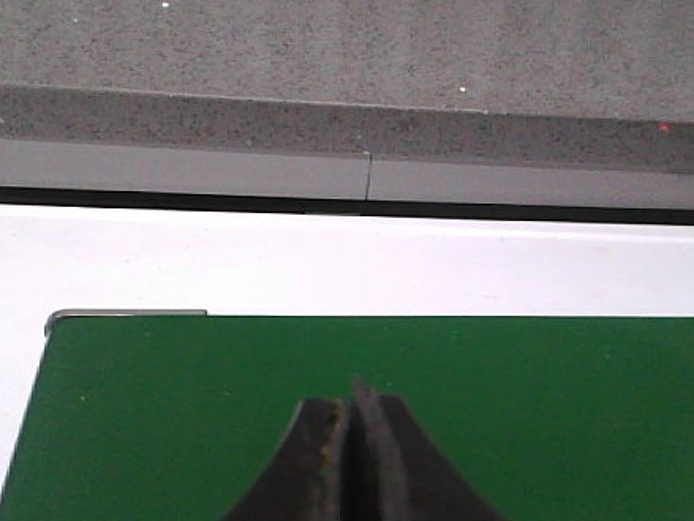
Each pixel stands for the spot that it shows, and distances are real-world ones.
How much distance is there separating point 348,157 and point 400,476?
1.605 ft

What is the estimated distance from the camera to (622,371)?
396 millimetres

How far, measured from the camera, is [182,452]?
13.29 inches

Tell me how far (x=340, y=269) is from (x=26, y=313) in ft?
0.683

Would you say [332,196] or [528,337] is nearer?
[528,337]

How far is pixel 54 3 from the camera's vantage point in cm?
62.3

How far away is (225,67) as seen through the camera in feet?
1.848

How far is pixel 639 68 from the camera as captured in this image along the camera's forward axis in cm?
62.1

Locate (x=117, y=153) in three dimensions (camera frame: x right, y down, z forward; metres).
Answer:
(-0.165, -0.077, 0.560)

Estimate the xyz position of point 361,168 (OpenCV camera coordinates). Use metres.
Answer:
(0.011, -0.069, 0.581)

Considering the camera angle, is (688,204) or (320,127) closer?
(320,127)

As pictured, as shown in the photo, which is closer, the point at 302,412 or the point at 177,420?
the point at 302,412

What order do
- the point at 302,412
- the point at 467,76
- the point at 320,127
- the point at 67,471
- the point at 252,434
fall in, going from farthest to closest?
1. the point at 467,76
2. the point at 320,127
3. the point at 252,434
4. the point at 67,471
5. the point at 302,412

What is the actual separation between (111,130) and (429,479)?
0.497 m

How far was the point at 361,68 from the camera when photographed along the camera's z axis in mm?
580

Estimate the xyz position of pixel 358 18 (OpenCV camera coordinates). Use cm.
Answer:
(0.9, -20.3, 65.3)

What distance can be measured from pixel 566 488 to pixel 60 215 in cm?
40.4

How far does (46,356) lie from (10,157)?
0.786 feet

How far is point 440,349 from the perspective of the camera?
398 mm

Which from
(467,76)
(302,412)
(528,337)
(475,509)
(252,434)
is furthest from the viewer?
(467,76)

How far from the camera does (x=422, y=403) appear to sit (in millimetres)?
369

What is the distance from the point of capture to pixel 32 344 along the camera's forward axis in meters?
0.469

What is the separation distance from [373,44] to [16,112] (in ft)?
0.881
